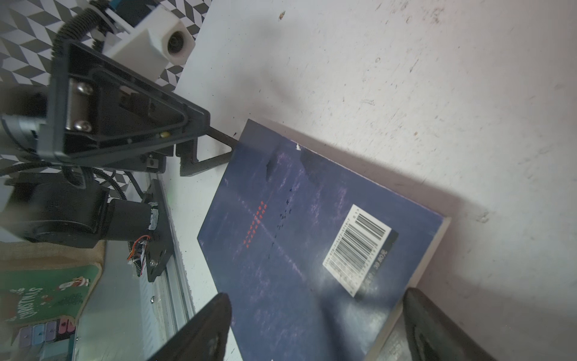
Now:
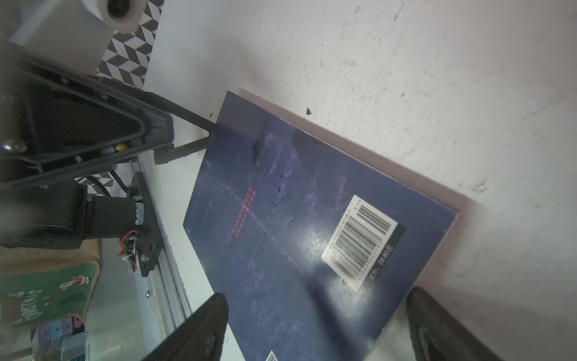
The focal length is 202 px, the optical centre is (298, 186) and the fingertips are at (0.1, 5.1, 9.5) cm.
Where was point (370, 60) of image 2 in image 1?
[387, 102]
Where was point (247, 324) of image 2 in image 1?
[250, 332]
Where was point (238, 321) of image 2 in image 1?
[242, 330]
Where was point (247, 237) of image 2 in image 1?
[256, 247]
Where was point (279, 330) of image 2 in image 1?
[281, 338]
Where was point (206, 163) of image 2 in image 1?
[224, 181]
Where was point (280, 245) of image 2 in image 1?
[286, 254]
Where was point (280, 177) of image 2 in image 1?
[289, 191]
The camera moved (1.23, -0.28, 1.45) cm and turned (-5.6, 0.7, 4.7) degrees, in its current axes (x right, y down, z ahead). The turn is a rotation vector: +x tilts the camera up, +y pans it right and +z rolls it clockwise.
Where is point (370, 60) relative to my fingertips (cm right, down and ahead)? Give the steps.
Same point in image 1: (387, 102)
Lens distortion: small, but non-square pixels can throw off triangulation
Depth by eye ≈ 11.9 cm
Right of the camera ≈ 4.2 cm
Down from the camera ≈ -7.0 cm
From the fingertips = (right, down, depth) - fingertips = (4.2, -7.0, 11.9) - (0.1, 5.1, 9.5) = (4.1, -12.1, 2.4) cm
Is that point where the fingertips would close? no
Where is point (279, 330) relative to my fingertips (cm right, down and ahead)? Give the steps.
Same point in image 1: (281, 338)
Lens distortion: small
Corrected for the turn = (281, 338) rotated by (5.6, -0.7, -4.7) degrees = (291, 310)
Shift in y = 310 - 330 = -20 px
Pixels from centre = 310 - 186 = 124 px
Depth = (focal length × move down - pixels from centre × move ahead) / shift = (202 × (-0.28) - 124 × 1.45) / (-20) = (-56.56 - 179.8) / (-20) = -236.36 / (-20) = 11.8 cm
Right of the camera ≈ -1.1 cm
Down from the camera ≈ 7.8 cm
From the fingertips = (right, down, depth) - fingertips = (-1.1, 7.8, 11.8) - (0.1, 5.1, 9.5) = (-1.2, 2.7, 2.3) cm
Is that point where the fingertips would close? no
